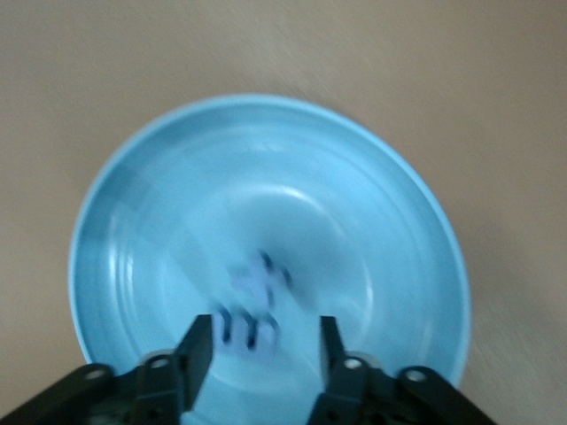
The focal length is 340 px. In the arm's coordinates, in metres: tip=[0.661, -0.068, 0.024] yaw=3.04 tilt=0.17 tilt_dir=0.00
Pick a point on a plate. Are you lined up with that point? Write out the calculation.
Plate: at (390, 204)
Going straight down, the gripper lands at: (273, 327)
Gap right in the image ~ 0.059 m
Gap up in the image ~ 0.066 m
Image right, in the arm's axes = (cos(yaw), sin(yaw)) = (cos(3.04), sin(3.04)) = (-0.995, 0.101)
Image up, in the arm's axes = (-sin(yaw), cos(yaw)) = (-0.101, -0.995)
Move = gap right * image right + gap up * image up = 0.059 * (-0.995, 0.101) + 0.066 * (-0.101, -0.995) = (-0.065, -0.060) m
New position = tip + move = (0.661, -0.068) + (-0.065, -0.060) = (0.596, -0.128) m
Distance to move = sqrt((-0.065)**2 + (-0.060)**2) = 0.088 m
Lined up (within 0.02 m)? 0.088 >= 0.02, so no
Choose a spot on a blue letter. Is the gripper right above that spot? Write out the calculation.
Blue letter: at (261, 290)
Going straight down, the gripper lands at: (273, 327)
Gap right in the image ~ -0.006 m
Gap up in the image ~ 0.020 m
Image right, in the arm's axes = (cos(yaw), sin(yaw)) = (cos(3.04), sin(3.04)) = (-0.995, 0.101)
Image up, in the arm's axes = (-sin(yaw), cos(yaw)) = (-0.101, -0.995)
Move = gap right * image right + gap up * image up = -0.006 * (-0.995, 0.101) + 0.020 * (-0.101, -0.995) = (0.004, -0.021) m
New position = tip + move = (0.661, -0.068) + (0.004, -0.021) = (0.665, -0.089) m
Distance to move = sqrt(0.004**2 + (-0.021)**2) = 0.021 m
Lined up (within 0.02 m)? 0.021 >= 0.02, so no
